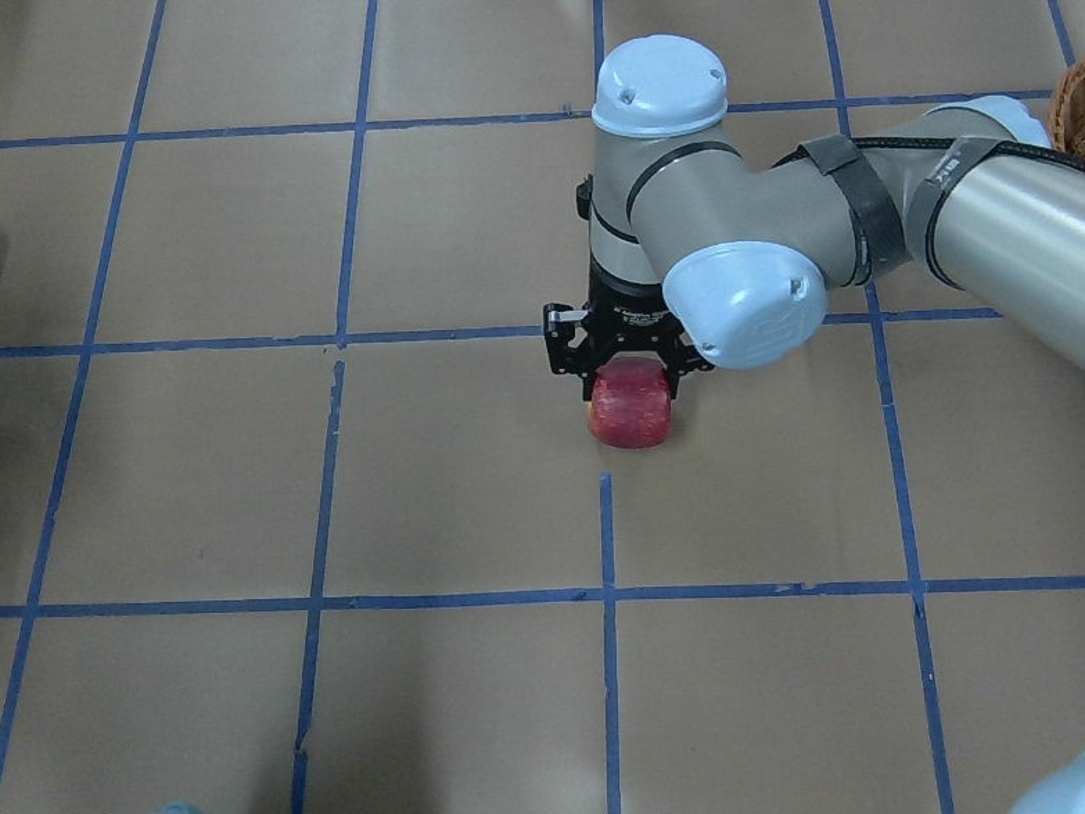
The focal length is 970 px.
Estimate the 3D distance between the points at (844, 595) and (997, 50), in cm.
58.3
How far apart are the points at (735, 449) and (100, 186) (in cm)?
68.6
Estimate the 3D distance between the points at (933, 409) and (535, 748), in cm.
43.2
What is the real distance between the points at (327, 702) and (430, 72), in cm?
61.9
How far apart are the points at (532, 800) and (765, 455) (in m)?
0.330
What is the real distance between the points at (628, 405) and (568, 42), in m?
0.447
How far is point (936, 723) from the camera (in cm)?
73.5
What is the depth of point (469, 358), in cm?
87.5
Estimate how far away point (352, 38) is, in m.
1.042
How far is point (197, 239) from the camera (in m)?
0.947
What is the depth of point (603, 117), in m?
0.560
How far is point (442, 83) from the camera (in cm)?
100.3
